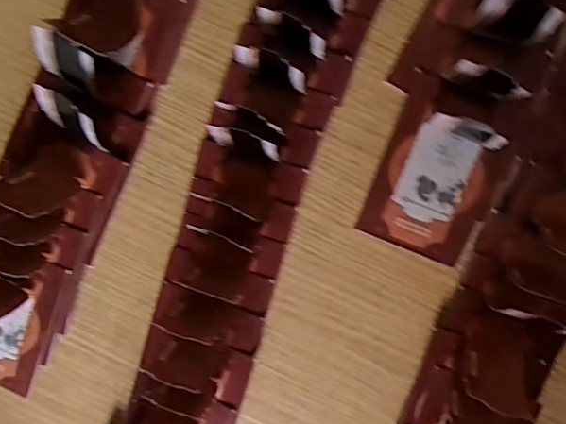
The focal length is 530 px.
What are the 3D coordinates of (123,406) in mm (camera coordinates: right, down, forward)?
(-88, 107, 295)

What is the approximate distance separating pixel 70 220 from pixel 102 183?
0.089ft

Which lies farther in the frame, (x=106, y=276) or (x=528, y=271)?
(x=106, y=276)

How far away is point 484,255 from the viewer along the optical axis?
0.839 feet

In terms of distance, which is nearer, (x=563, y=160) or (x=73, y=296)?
(x=563, y=160)

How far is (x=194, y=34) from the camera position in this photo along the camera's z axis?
26.9 cm

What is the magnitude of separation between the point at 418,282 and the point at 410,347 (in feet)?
0.113

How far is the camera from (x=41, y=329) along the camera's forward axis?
29.3 centimetres

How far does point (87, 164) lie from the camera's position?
0.898ft

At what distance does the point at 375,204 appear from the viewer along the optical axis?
0.864 ft

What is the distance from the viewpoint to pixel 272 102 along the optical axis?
0.849 ft

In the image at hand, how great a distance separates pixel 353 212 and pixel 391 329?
0.064 m

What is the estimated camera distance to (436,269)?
264 millimetres

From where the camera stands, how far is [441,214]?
10.11 inches

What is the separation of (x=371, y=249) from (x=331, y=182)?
1.57 inches

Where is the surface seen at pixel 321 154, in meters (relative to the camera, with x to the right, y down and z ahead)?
(0.020, -0.029, 0.266)

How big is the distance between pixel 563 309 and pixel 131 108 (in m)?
0.235

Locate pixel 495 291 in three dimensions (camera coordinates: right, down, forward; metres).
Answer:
(0.104, 0.039, 0.253)

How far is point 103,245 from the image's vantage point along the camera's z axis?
0.941 feet

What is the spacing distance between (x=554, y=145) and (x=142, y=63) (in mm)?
204

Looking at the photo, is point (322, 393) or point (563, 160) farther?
point (322, 393)
